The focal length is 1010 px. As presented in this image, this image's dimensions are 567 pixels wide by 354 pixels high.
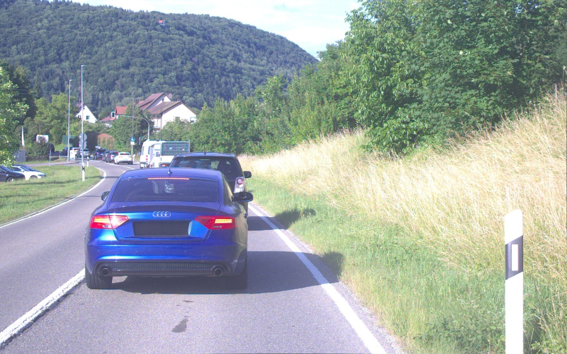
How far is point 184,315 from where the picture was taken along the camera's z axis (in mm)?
9792

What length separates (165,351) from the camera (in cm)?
800

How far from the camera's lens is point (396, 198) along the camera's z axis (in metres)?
20.3

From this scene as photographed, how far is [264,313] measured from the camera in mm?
9939

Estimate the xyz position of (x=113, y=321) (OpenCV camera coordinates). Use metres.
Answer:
(-1.58, 1.38, 9.50)

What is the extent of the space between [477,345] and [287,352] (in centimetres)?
148

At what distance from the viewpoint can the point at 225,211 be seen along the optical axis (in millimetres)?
10672

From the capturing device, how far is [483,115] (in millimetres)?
27506

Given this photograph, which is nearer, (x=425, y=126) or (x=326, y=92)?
(x=425, y=126)

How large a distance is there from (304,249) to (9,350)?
30.1 ft

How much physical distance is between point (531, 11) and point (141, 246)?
63.4ft

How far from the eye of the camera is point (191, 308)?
10187mm

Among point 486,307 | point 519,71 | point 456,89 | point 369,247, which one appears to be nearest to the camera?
point 486,307

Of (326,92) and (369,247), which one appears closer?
(369,247)

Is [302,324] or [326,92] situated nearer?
[302,324]

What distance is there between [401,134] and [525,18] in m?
9.08

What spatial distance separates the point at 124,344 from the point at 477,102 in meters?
20.0

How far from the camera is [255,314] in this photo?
32.2 feet

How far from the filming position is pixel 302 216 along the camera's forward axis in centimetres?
2306

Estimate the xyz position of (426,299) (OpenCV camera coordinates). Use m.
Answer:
(1.42, 1.22, 9.91)

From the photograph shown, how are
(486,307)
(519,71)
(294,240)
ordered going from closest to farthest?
(486,307) → (294,240) → (519,71)

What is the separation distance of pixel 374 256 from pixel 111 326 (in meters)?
5.50

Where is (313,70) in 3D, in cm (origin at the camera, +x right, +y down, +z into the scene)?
(225, -730, 7198)
